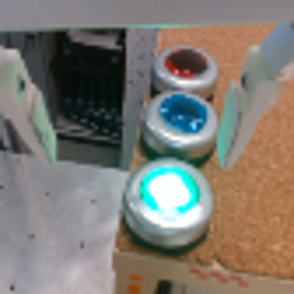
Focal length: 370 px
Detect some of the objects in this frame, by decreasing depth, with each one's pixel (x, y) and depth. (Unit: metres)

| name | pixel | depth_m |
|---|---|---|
| red round button light | [187, 61] | 0.378 |
| blue round button light | [183, 113] | 0.321 |
| green round button light | [169, 190] | 0.271 |

